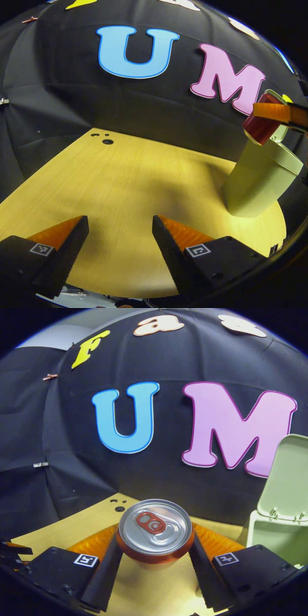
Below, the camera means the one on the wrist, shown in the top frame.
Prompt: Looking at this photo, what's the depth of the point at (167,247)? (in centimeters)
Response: 9.5 cm

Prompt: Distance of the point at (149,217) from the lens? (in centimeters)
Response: 31.9 cm

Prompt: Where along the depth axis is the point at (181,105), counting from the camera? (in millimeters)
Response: 568 mm

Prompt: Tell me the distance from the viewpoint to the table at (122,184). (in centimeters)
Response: 40.3 cm

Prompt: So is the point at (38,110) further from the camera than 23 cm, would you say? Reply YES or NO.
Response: YES

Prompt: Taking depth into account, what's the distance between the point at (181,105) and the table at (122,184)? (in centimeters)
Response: 44.6 cm

